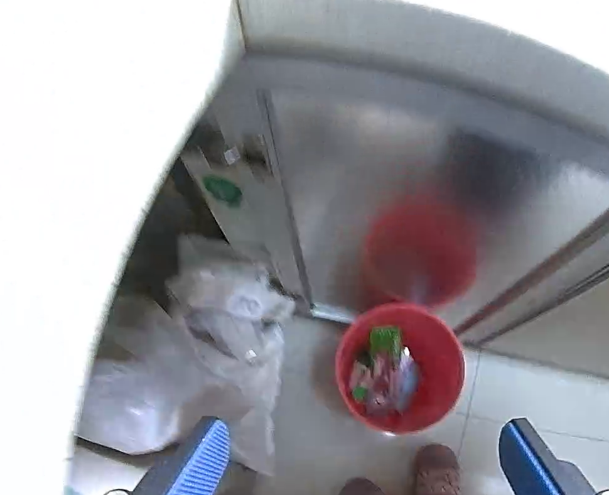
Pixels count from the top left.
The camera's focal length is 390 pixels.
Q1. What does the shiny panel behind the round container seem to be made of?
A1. It seems to be made of metal.

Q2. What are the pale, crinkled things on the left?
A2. They look like plastic bags.

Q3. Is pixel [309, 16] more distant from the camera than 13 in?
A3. no

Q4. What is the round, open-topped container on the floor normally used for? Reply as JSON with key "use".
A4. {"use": "holding trash"}

